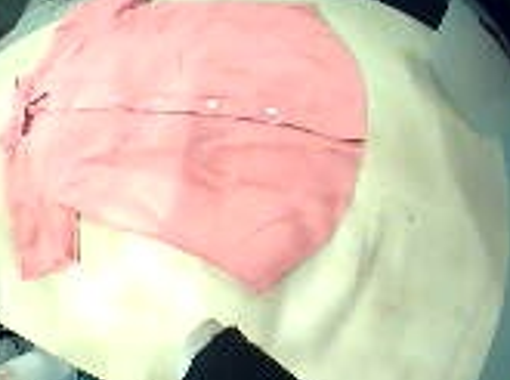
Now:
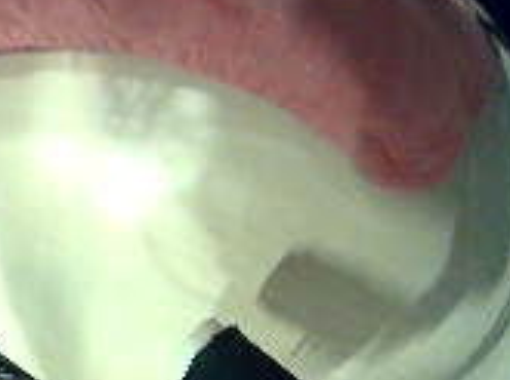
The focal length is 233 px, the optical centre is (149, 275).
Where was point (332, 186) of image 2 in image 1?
[256, 305]
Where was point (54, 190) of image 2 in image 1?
[180, 307]
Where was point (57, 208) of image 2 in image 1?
[180, 313]
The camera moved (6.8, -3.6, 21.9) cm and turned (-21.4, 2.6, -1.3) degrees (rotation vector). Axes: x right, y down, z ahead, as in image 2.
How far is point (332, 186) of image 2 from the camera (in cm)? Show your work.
Same point in image 1: (256, 305)
Lens distortion: too large to triangulate
Depth by eye ≈ 5.3 cm
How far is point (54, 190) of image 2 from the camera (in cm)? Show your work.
Same point in image 1: (180, 307)
Lens distortion: too large to triangulate
Depth by eye ≈ 9.1 cm
